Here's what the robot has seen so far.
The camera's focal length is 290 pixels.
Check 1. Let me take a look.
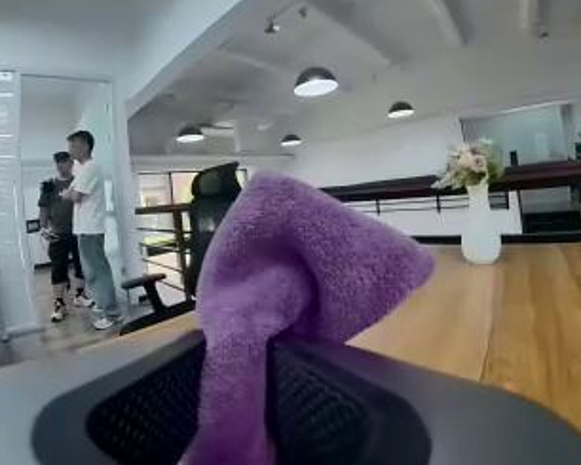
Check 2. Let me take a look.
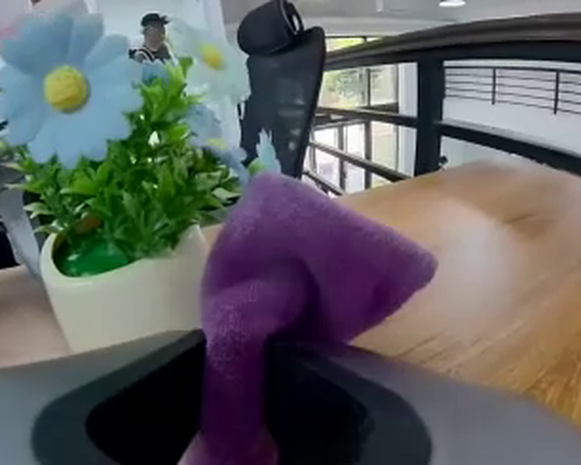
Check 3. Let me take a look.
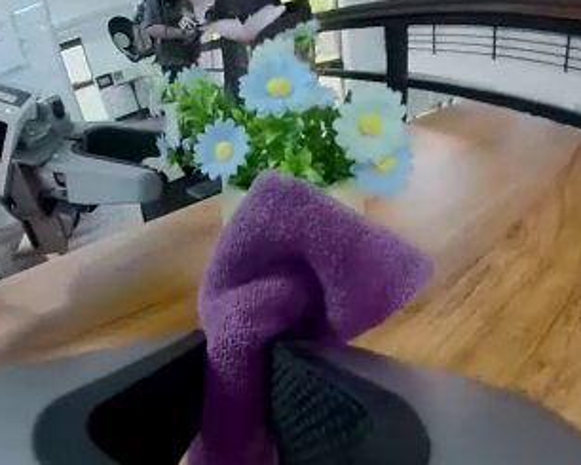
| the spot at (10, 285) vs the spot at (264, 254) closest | the spot at (264, 254) |
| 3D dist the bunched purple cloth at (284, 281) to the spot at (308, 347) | 2.5 centimeters |
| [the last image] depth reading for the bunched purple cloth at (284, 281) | 10.5 centimeters |
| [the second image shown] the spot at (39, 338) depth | 16.4 centimeters |
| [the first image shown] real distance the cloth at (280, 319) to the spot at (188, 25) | 235.0 centimeters |
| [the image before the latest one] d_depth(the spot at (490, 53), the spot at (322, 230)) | 34.5 centimeters |
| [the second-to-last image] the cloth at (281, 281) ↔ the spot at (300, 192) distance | 3.3 centimeters |
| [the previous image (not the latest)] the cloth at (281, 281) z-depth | 10.4 centimeters |
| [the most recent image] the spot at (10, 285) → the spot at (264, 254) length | 36.7 centimeters |
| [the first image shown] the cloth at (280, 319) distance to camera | 10.3 centimeters |
